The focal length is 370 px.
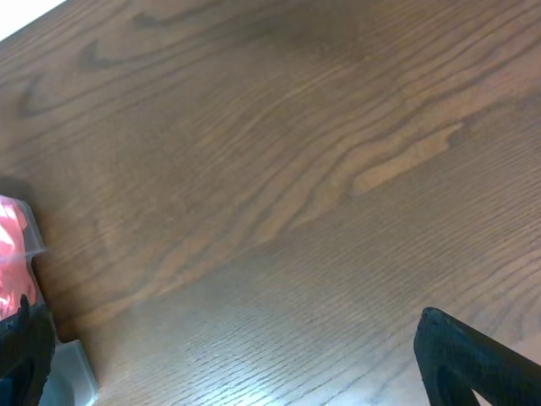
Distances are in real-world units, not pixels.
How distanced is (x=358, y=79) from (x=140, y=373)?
1.215 ft

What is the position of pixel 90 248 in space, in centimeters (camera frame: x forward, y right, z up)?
(37.5, -19.3, -4.9)

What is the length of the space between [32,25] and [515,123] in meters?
0.52

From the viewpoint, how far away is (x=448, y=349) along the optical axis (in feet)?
0.28

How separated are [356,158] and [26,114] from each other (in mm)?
367

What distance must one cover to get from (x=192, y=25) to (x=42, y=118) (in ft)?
0.65

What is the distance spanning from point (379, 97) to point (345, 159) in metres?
0.07

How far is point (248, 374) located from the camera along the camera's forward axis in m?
0.36

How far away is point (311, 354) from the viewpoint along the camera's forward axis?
1.163ft

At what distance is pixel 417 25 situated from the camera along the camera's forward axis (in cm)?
37.1

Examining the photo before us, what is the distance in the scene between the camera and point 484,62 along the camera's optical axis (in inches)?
14.39

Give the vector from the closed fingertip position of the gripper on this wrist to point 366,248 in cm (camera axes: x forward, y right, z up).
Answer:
(26.4, 10.0, -0.9)

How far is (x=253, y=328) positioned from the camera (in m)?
0.36

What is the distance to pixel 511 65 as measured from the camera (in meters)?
0.36

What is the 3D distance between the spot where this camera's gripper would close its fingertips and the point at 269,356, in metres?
0.29

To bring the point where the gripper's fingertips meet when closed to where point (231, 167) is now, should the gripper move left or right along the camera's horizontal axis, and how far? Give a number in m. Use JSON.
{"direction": "left", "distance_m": 0.031}

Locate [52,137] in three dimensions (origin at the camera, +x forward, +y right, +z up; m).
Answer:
(0.386, -0.245, 0.074)

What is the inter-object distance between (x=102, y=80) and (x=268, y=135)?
0.647ft

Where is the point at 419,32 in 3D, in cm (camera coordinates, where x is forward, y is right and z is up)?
(37.1, 14.5, 16.7)

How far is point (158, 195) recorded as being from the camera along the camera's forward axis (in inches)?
14.75

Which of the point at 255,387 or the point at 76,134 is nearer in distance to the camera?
the point at 255,387

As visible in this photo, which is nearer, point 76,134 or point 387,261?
point 387,261

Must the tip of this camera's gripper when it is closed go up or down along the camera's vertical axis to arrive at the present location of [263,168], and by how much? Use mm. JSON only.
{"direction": "up", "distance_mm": 69}

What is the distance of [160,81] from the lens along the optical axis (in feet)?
1.26
